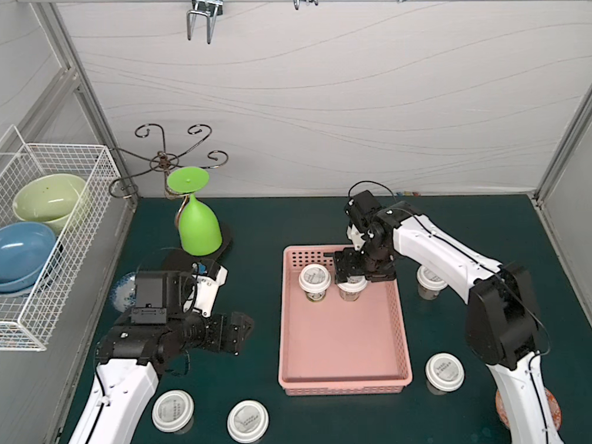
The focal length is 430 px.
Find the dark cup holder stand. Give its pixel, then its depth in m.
(163, 161), 0.851 m
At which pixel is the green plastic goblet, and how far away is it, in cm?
(199, 231), 85.4 cm
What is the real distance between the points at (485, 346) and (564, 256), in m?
0.72
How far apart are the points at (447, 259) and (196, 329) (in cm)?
40.4
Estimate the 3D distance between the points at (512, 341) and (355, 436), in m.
0.38
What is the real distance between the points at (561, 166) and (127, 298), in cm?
116.6
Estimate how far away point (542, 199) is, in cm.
126.7
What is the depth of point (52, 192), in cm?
74.2
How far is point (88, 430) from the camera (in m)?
0.46
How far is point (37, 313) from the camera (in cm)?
58.7
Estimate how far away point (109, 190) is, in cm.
78.0
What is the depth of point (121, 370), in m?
0.51
